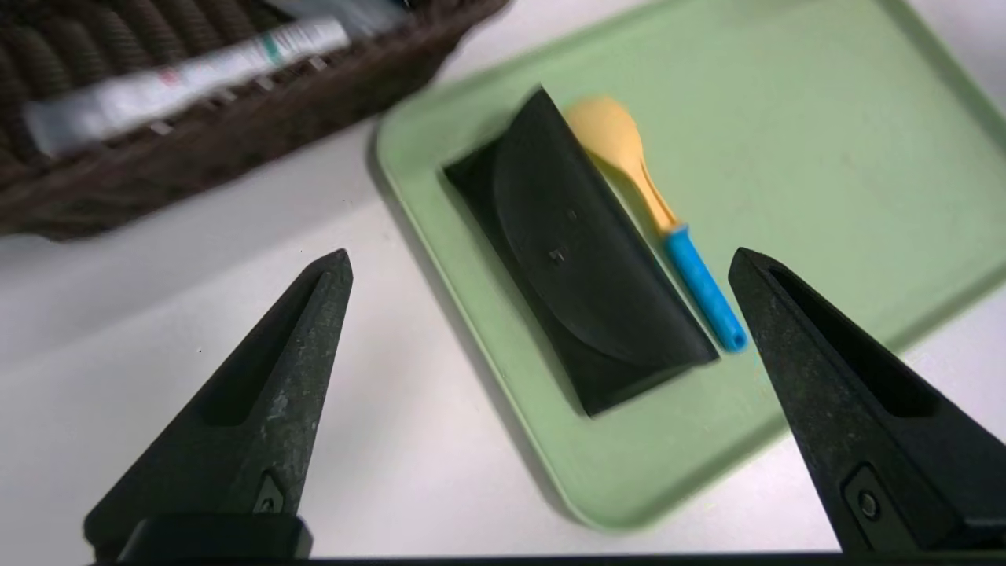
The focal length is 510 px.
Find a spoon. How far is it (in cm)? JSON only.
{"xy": [602, 124], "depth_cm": 29.8}
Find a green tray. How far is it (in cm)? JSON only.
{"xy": [822, 128], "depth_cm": 33.1}
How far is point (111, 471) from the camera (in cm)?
24.7
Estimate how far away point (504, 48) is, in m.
0.327
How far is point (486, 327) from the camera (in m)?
0.277
